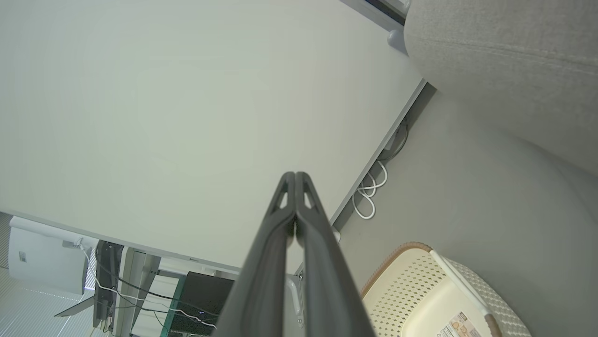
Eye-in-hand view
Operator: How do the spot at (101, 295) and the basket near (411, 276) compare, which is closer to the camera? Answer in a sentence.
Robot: Between the spot at (101, 295) and the basket near (411, 276), the one closer to the camera is the basket near (411, 276).
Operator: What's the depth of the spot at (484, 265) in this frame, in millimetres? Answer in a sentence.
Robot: In camera coordinates, the spot at (484, 265) has a depth of 430 millimetres.
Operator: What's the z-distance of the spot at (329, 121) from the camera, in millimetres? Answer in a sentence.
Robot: From the viewpoint of this photo, the spot at (329, 121) is 681 millimetres away.
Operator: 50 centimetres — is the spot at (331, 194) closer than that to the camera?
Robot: No.
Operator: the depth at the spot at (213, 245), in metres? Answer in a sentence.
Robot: The distance from the camera to the spot at (213, 245) is 0.852 metres.
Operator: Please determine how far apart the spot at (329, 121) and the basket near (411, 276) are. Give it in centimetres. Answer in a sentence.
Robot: A straight line from the spot at (329, 121) to the basket near (411, 276) would be 44.5 centimetres long.
